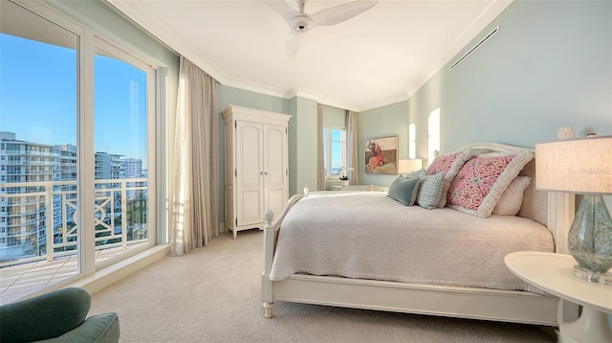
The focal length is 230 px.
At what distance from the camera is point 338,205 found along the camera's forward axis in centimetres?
191

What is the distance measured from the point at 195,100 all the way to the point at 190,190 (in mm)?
1238

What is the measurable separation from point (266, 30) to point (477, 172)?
2.45m

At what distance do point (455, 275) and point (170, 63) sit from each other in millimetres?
3688

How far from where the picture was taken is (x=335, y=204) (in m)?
1.96

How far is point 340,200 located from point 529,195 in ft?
4.57

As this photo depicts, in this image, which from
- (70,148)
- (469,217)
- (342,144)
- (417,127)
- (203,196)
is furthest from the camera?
(342,144)

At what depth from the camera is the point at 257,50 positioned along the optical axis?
292 cm

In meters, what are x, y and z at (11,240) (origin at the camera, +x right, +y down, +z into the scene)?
(-2.16, 0.51, 1.68)

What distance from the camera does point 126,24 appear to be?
93.0 inches

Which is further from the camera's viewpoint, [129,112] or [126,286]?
[129,112]

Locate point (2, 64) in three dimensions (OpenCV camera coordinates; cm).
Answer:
(-214, -75, 161)

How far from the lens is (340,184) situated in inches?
202

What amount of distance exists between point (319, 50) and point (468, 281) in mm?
2795

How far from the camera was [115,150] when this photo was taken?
2.45 m

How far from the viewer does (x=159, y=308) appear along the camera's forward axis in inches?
69.2

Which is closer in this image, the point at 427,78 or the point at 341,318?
the point at 341,318

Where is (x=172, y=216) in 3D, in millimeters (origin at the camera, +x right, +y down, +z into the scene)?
(-1693, 564, 2912)

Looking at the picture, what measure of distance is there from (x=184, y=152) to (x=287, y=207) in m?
1.74

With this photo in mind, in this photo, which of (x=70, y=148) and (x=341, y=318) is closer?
(x=341, y=318)

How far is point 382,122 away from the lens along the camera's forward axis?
16.2ft

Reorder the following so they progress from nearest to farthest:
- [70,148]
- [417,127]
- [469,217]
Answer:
1. [469,217]
2. [70,148]
3. [417,127]

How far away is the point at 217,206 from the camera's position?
3625mm
